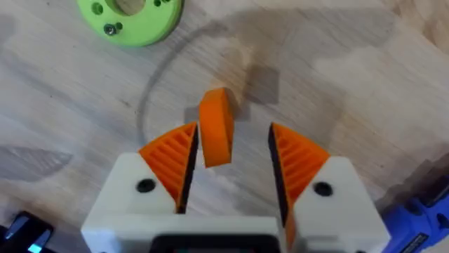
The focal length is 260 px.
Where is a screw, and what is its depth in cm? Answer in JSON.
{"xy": [145, 186], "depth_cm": 15.1}
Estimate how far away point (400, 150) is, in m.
0.27
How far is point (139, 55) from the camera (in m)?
0.25
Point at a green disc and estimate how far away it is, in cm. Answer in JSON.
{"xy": [139, 29], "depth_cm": 22.4}
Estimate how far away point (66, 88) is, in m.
0.27
